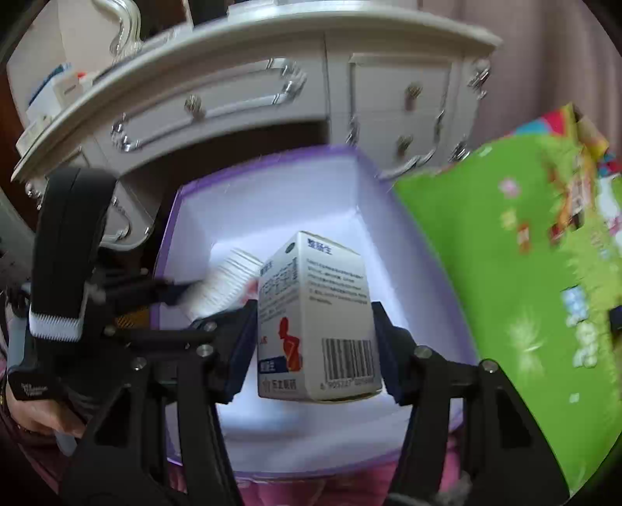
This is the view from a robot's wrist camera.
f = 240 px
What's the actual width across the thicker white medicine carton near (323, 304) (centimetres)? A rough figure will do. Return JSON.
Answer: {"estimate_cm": 5}
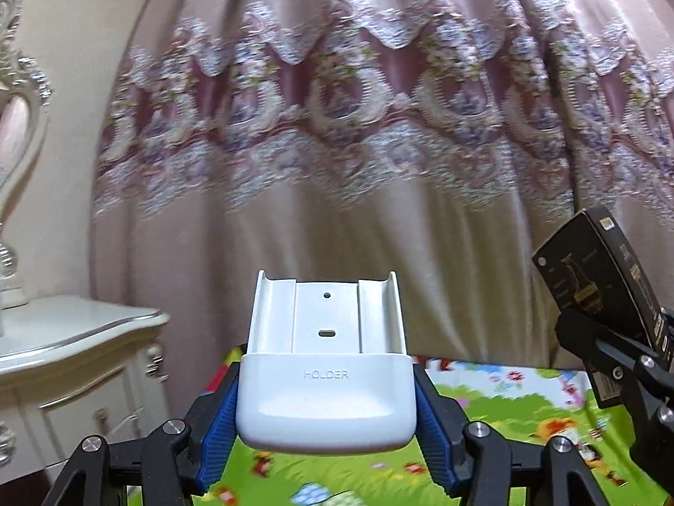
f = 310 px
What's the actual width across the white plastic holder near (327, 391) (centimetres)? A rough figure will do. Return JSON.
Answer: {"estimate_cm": 6}
